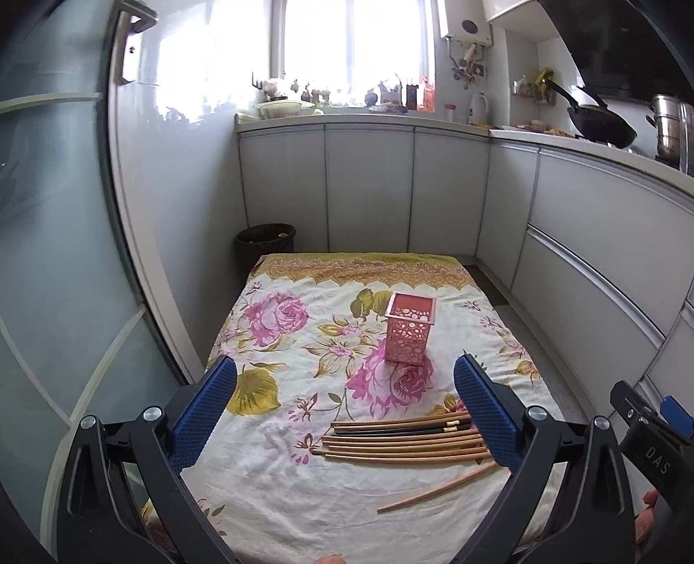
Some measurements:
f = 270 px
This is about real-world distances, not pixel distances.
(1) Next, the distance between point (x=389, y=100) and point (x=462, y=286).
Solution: Approximately 137.4 centimetres
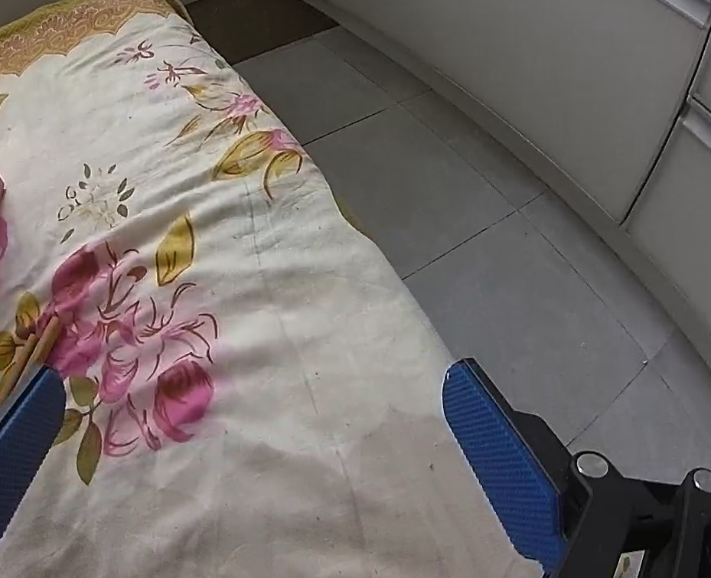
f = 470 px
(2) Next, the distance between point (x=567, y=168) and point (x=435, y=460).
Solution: Approximately 52.2 centimetres
